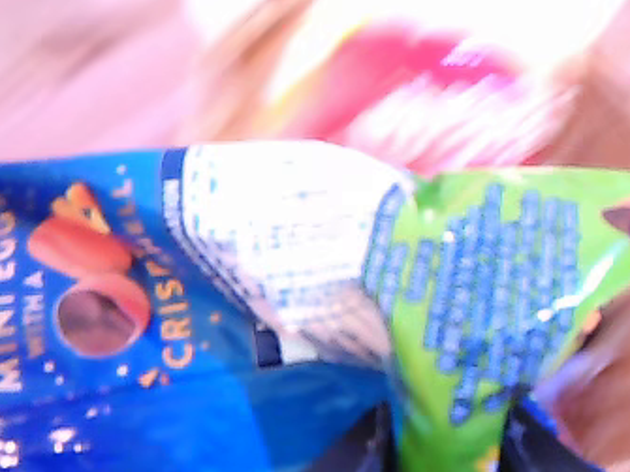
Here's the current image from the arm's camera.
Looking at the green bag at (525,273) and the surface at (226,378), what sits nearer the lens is the green bag at (525,273).
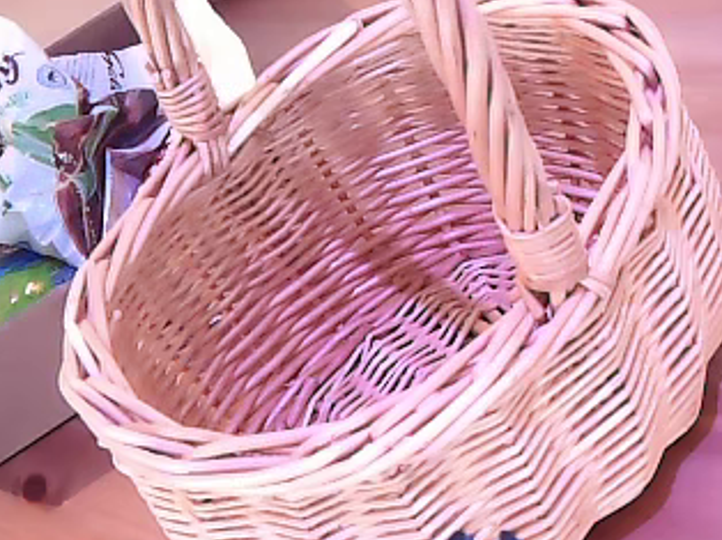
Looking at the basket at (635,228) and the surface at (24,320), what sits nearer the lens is the basket at (635,228).
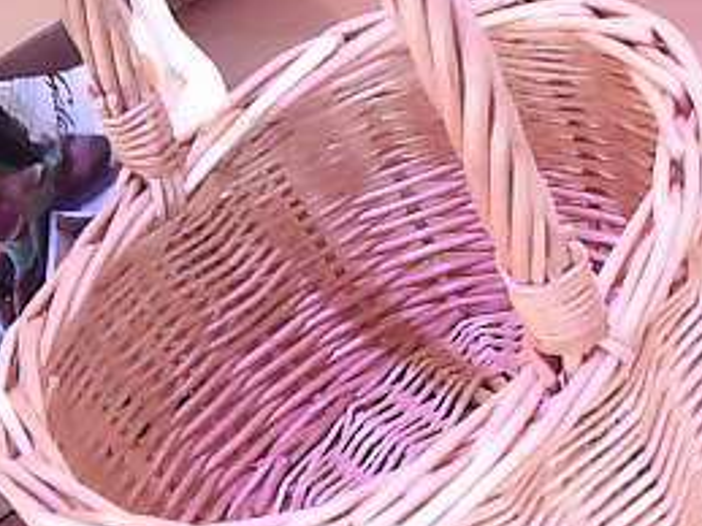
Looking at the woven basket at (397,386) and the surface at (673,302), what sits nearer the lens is the surface at (673,302).
